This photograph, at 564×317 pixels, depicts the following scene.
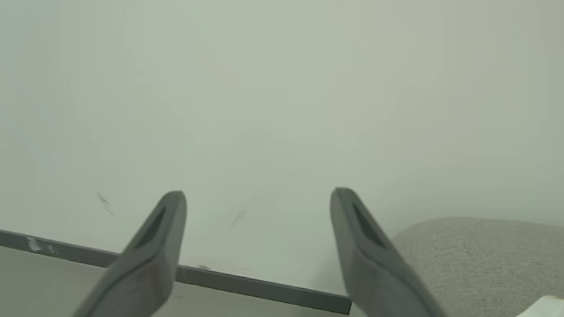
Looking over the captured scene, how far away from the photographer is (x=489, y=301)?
11.72 inches

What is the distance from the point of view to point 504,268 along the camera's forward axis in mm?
328

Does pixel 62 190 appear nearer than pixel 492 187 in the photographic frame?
No

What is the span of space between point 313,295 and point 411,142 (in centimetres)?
34.0

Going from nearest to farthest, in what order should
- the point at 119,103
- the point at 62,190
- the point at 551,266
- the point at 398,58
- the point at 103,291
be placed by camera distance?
the point at 103,291
the point at 551,266
the point at 398,58
the point at 119,103
the point at 62,190

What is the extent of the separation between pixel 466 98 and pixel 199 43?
1.073 ft

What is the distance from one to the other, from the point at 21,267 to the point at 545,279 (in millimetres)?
855

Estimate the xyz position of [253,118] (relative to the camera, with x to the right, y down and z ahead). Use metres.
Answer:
(-0.037, -0.055, 0.509)

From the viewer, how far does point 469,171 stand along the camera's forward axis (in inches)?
19.59

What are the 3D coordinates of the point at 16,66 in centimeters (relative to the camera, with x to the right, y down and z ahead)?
(-40.2, -14.2, 52.3)

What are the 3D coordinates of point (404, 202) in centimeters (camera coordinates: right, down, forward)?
(17.4, 6.4, 53.8)

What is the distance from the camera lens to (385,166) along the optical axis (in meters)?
0.513

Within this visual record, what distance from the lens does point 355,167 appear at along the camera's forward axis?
521 millimetres

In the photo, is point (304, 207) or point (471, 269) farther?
point (304, 207)

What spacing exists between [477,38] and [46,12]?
0.533 metres

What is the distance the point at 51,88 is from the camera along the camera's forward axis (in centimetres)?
53.4

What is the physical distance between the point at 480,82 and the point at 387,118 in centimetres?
10.4

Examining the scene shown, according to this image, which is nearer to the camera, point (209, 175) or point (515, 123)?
point (515, 123)

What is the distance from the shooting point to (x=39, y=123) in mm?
568

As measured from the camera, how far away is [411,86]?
457 millimetres

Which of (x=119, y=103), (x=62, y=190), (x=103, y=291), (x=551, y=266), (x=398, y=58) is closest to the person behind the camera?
(x=103, y=291)

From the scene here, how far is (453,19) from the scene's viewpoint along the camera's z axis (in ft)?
1.363

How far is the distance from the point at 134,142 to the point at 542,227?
53.6 cm
